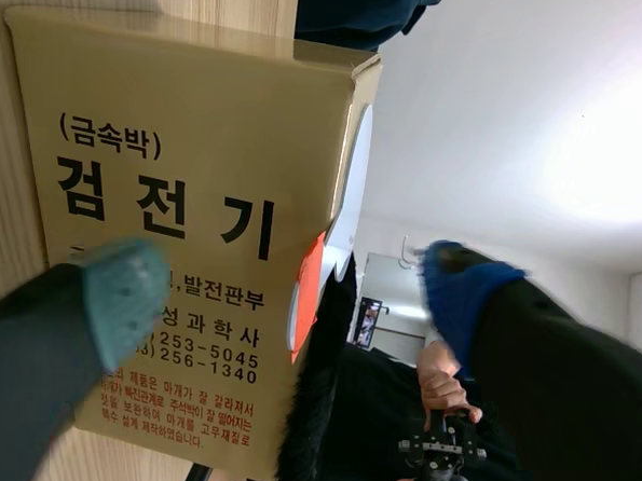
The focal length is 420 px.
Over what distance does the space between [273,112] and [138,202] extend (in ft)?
0.18

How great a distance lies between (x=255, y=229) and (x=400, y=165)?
176.9cm

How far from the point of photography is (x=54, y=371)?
0.08 metres

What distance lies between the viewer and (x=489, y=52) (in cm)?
114.2

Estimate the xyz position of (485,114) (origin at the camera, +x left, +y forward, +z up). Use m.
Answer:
(-0.545, 1.384, 0.418)

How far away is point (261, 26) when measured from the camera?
32.9 centimetres

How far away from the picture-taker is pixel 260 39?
15.8 centimetres

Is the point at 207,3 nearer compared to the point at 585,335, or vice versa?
the point at 585,335

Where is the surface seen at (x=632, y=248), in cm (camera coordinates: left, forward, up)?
(-150.1, 196.6, -3.9)

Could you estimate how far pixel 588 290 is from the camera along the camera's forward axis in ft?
7.45

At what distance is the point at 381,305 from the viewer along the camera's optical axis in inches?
100.36

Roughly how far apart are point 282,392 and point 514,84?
132.7cm

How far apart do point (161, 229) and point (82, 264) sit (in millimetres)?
48

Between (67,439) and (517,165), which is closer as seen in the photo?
(67,439)

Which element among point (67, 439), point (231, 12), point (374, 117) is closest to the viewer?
point (67, 439)

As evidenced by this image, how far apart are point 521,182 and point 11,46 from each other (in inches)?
72.31

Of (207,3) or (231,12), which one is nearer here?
(207,3)

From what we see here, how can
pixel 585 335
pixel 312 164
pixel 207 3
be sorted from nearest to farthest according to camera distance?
pixel 585 335
pixel 312 164
pixel 207 3

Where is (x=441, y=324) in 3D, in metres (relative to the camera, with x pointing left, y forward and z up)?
(-0.031, 0.107, -0.021)

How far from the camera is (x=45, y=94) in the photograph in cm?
12.6

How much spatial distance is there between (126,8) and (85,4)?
2.5cm

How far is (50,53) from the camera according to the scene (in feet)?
0.39

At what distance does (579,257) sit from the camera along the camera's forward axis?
2.21 meters
